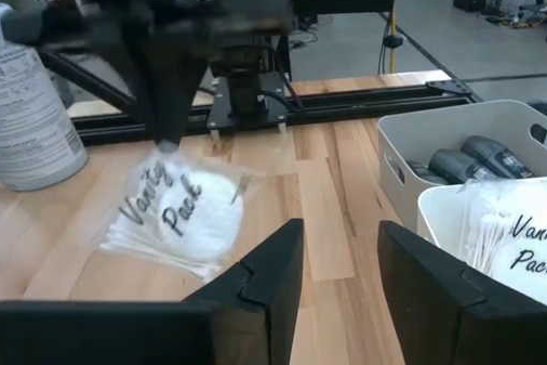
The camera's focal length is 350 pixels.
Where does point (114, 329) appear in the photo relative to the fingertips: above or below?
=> below
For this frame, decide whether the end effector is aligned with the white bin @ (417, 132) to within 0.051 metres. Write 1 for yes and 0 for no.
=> 0
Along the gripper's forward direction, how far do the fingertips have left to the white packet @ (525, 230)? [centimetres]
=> 14.5 centimetres
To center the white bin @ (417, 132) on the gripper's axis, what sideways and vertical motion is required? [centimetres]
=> 11.4 centimetres right / 4.8 centimetres down
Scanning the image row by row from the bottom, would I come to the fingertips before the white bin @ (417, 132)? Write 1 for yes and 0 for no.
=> 1
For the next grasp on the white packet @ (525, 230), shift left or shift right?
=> right
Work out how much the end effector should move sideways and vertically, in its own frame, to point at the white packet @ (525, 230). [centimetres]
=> 15.5 centimetres right / 8.3 centimetres down
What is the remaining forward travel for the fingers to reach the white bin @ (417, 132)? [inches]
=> 12.6 inches
